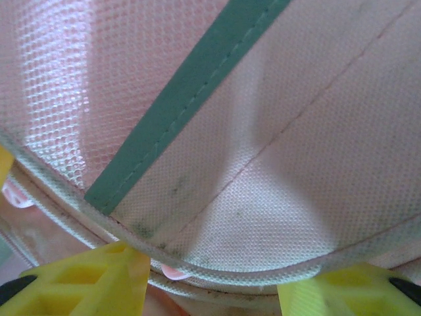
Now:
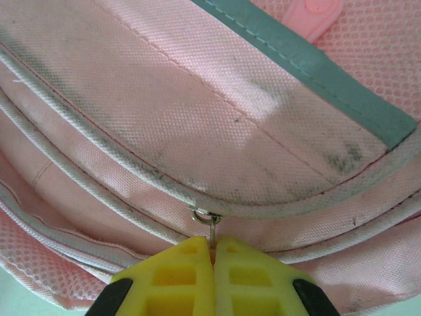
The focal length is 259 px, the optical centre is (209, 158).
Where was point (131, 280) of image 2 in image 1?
on the gripper
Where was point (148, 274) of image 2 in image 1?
on the gripper
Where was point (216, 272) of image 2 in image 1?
on the gripper
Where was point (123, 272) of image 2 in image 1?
on the gripper
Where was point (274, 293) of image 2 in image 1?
on the gripper
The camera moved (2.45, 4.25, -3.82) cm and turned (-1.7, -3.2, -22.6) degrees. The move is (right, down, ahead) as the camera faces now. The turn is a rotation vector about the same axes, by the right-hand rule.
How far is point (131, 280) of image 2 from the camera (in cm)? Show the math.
In image 1: it moves with the camera, so can't triangulate
Depth ≈ 6.3 cm
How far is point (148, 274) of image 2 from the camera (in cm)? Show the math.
In image 1: it moves with the camera, so can't triangulate
Depth ≈ 6.6 cm
